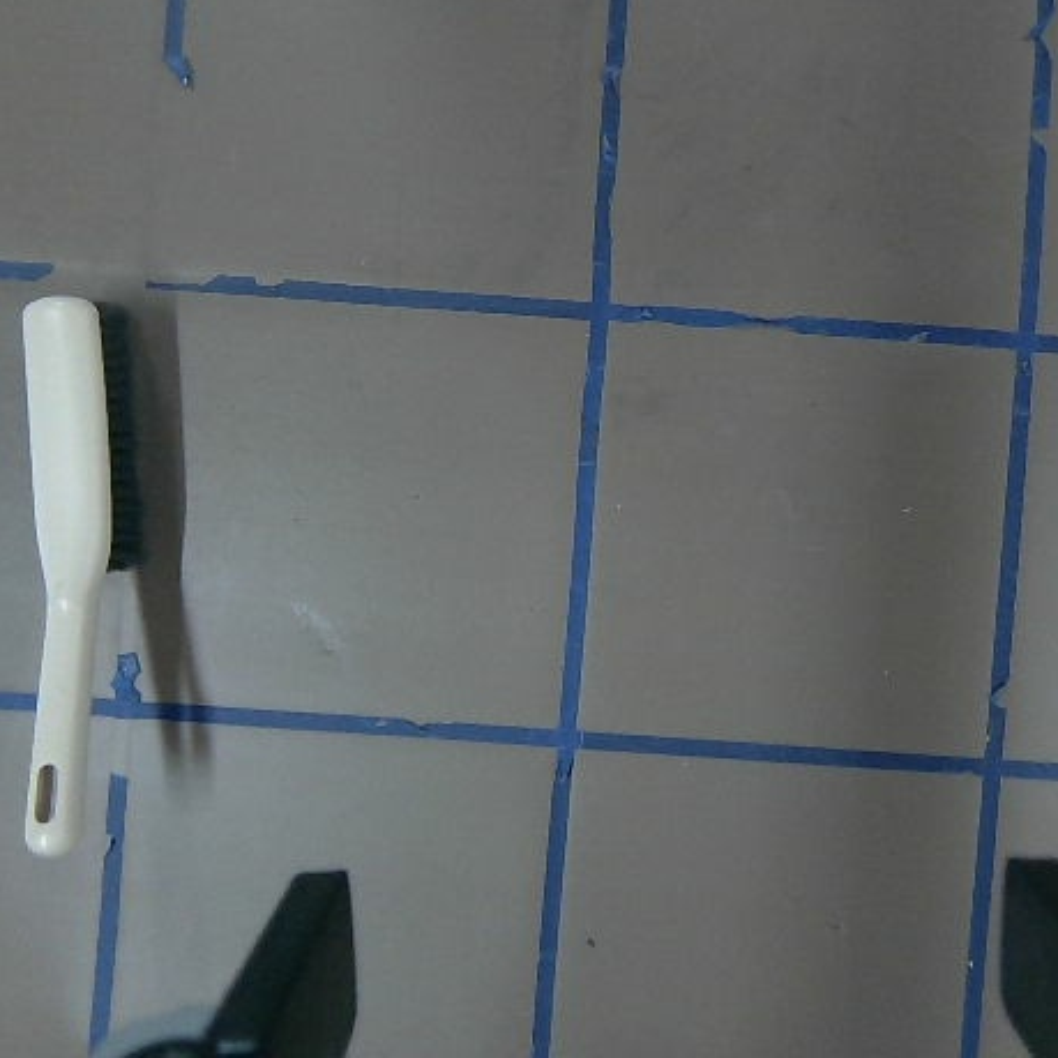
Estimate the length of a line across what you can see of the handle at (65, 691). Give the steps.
Real span ~ 12.4 cm
Opposite edges: (50, 856), (74, 594)
Apparent span = sqrt((74 - 50)**2 + (856 - 594)**2) = 263 px
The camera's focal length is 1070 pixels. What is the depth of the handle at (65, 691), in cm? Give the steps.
Depth = focal length * real span / apparent span = 1070 * 12.4 / 263 = 50.4 cm
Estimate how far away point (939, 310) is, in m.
0.593
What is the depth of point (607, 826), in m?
0.593
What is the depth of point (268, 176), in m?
0.587
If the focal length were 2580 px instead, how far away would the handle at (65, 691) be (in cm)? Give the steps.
Depth = focal length * real span / apparent span = 2580 * 12.4 / 263 = 121.6 cm
